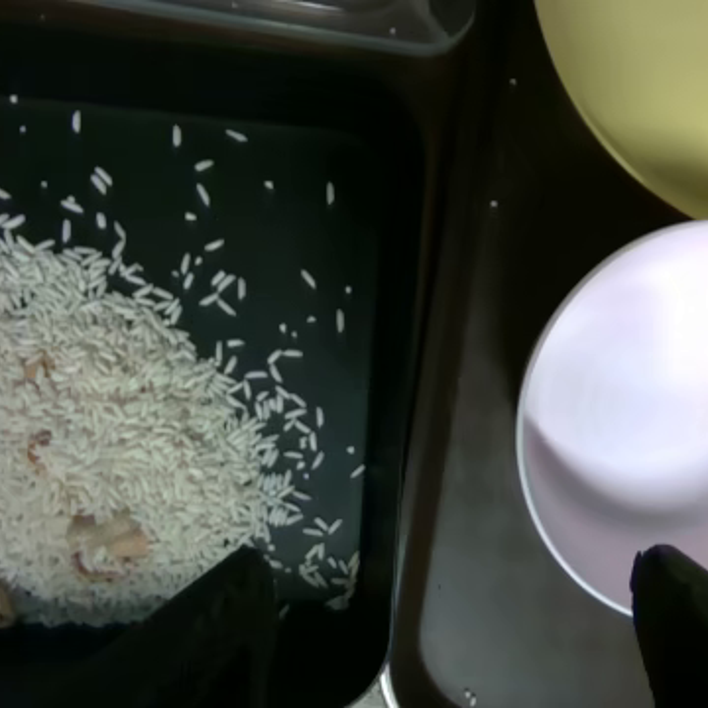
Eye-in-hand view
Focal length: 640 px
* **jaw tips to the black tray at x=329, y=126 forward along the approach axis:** 15cm.
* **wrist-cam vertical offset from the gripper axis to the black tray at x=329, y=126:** Up: 5cm.
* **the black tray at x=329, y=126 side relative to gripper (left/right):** Left.
